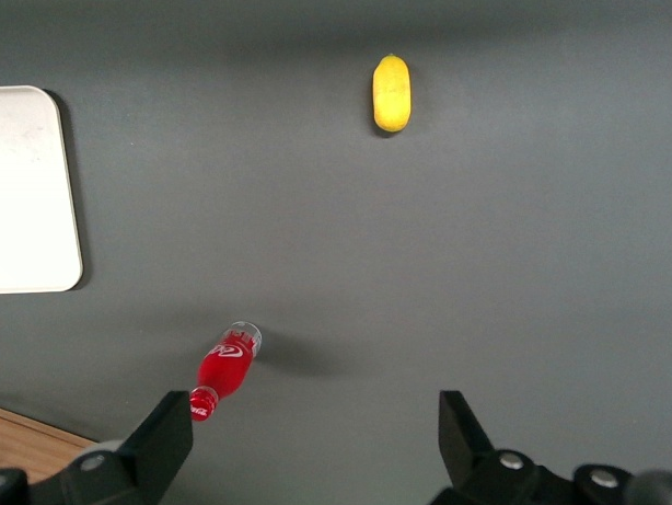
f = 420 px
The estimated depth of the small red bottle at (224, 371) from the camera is 46.8 cm.
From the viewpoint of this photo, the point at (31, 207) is 56.6 cm away.
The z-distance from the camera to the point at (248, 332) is 57.5 cm.
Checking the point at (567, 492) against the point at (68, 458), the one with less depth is the point at (567, 492).
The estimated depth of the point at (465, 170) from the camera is 55.8 cm.
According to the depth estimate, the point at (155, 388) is 61.3 cm from the camera.
